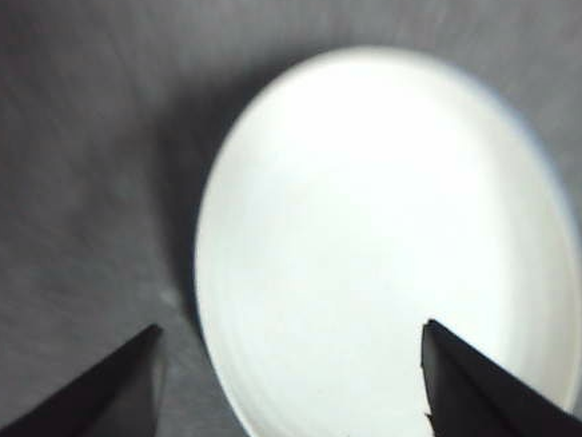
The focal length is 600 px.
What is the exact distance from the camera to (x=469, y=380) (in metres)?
0.096

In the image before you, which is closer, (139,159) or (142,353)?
(142,353)

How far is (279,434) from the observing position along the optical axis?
25.3 centimetres

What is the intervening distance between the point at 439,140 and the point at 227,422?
6.78 inches

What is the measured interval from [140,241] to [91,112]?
0.060 m

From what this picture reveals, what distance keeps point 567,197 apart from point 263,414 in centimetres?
22.2

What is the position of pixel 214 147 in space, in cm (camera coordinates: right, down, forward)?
(-3.6, -3.3, 28.2)

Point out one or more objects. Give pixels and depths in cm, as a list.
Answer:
- white plate (385, 275): 29.8 cm

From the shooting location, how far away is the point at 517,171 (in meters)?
0.317

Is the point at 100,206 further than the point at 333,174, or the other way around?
the point at 333,174

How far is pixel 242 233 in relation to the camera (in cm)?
26.8

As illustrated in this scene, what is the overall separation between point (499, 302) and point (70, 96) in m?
0.232

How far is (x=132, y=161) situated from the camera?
0.876 feet

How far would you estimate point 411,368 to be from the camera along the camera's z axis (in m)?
0.296

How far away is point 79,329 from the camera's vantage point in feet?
0.820

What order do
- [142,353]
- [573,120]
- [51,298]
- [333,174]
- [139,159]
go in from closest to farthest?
[142,353] → [51,298] → [139,159] → [333,174] → [573,120]

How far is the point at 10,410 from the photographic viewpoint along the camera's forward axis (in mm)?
236

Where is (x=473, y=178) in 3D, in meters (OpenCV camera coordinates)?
(0.096, -0.021, 0.318)
